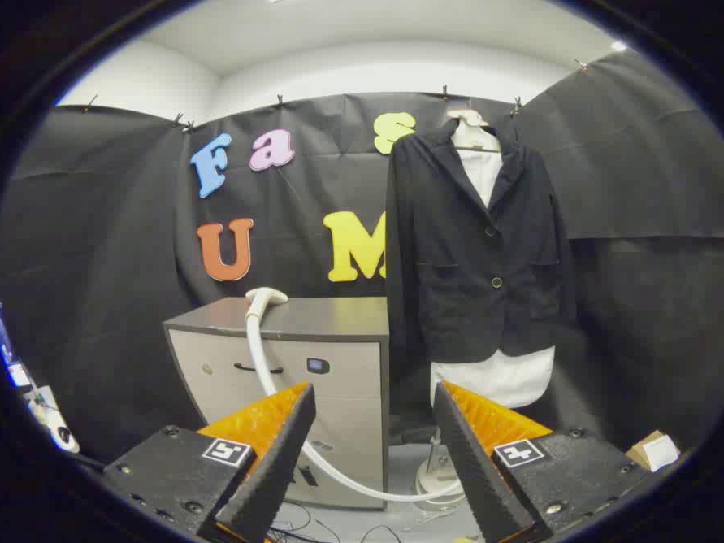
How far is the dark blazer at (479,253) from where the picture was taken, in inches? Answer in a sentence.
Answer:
The dark blazer at (479,253) lies at roughly 20.7 in from the camera.
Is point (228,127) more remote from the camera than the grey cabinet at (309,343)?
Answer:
yep
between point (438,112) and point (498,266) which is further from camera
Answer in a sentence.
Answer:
Of point (438,112) and point (498,266), the camera is farther from point (438,112).
